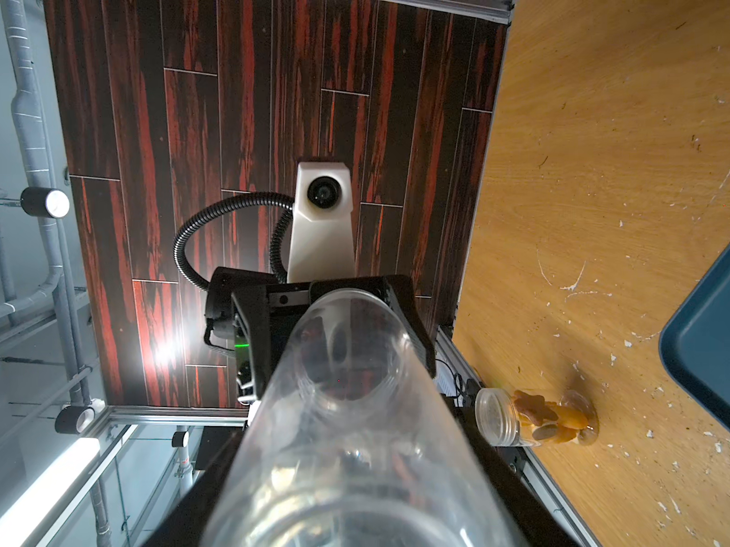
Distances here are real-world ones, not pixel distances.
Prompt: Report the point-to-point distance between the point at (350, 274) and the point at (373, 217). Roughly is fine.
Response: About 59 centimeters.

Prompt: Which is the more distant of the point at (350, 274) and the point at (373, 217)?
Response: The point at (373, 217).

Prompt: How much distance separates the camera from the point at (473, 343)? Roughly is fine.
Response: About 70 centimeters.

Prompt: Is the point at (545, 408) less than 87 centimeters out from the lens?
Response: Yes.

